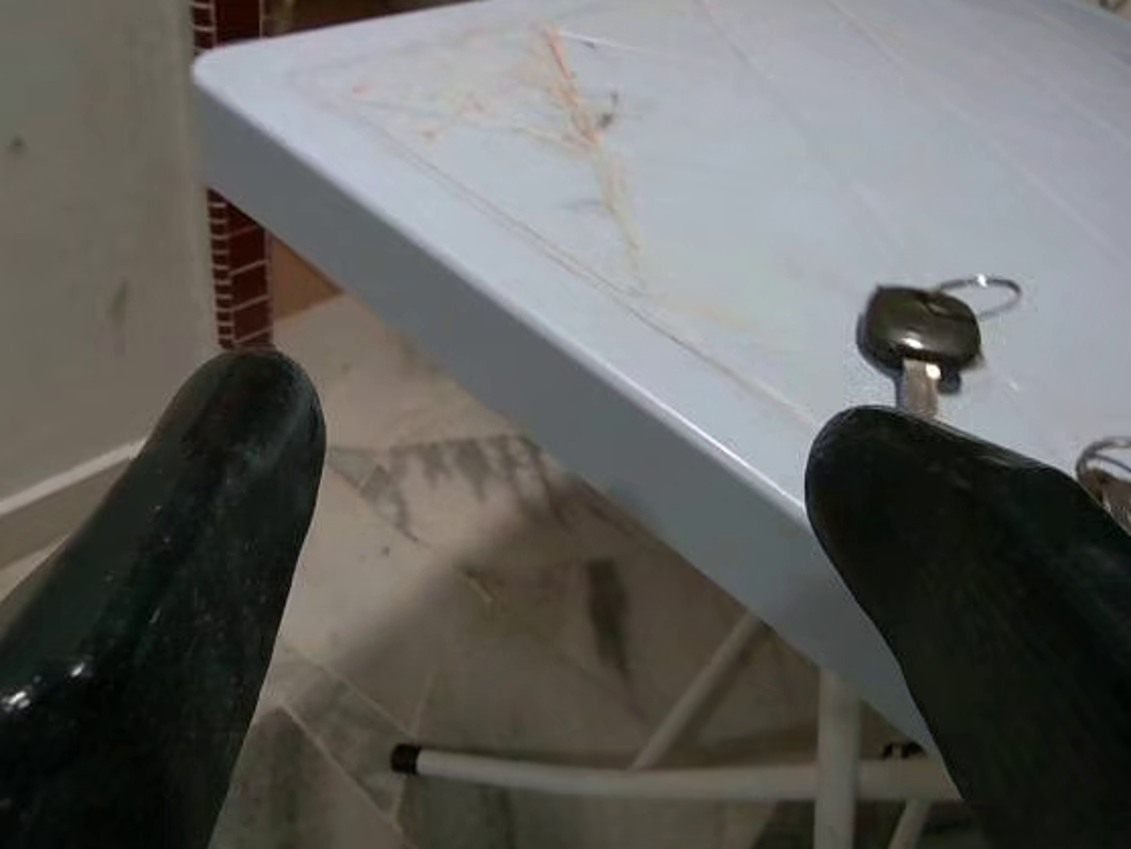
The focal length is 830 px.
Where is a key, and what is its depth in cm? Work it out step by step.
Location: (917, 335)
Endpoints: (867, 308), (957, 373)
Size in the image = √((957 - 867)² + (373 - 308)²) = 111 px
Physical size ≈ 3.3 cm
Depth = focal length · physical size / size in the image = 830 · 3.3 / 111 = 24.7 cm
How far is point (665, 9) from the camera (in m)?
0.47
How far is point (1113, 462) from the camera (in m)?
0.24
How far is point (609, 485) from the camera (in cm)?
24.2
